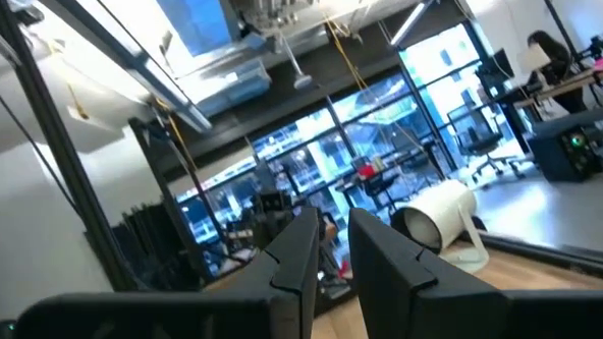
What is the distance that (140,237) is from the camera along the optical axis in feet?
12.29

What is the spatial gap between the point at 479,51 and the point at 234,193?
4.00 meters

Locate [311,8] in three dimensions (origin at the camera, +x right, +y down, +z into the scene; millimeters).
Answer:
(113, -1858, 3809)

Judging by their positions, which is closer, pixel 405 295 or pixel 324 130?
pixel 405 295

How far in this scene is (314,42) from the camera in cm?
454.6

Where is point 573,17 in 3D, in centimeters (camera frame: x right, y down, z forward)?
(299.6, -166.8, 353.4)

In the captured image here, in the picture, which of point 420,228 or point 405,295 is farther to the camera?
point 420,228

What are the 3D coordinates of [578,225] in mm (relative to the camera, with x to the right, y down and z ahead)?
(2018, 409, 2345)

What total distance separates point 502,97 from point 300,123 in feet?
8.30

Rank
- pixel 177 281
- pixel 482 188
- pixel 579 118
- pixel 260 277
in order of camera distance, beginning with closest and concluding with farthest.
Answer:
pixel 260 277 → pixel 177 281 → pixel 579 118 → pixel 482 188

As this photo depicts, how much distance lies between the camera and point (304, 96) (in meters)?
4.68

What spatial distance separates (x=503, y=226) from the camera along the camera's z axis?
295.5 centimetres

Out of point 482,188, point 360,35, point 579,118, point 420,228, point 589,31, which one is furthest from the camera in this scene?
point 360,35

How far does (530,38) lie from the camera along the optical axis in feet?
10.63

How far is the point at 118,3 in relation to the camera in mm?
2527

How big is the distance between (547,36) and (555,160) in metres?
1.23

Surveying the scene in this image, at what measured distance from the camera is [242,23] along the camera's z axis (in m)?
3.42

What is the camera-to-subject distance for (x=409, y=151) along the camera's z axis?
4647mm

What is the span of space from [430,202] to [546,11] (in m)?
4.48

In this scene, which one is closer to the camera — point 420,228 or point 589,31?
point 420,228

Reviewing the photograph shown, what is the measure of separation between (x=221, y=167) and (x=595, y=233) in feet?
12.84

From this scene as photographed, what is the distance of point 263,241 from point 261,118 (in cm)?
414.9

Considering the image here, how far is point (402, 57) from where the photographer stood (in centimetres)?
473.4
